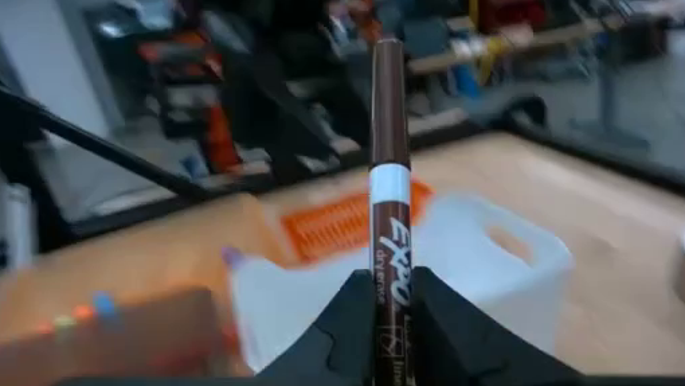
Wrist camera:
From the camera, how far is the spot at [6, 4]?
3.934 metres
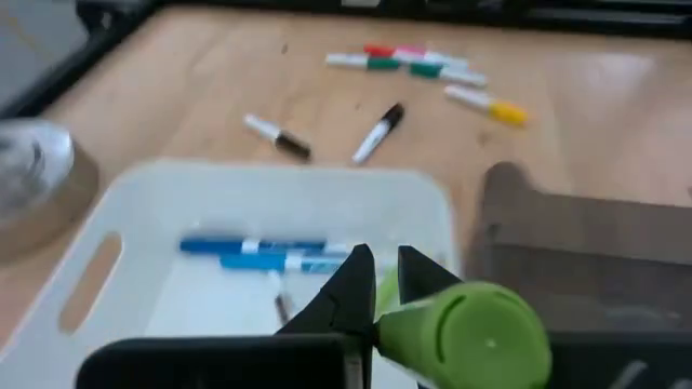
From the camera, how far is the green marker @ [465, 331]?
0.047 metres
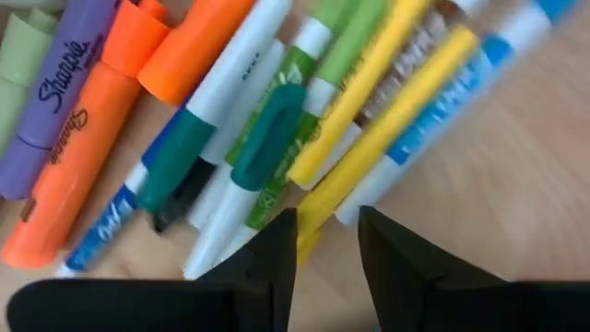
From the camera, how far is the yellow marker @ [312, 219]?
0.108 metres
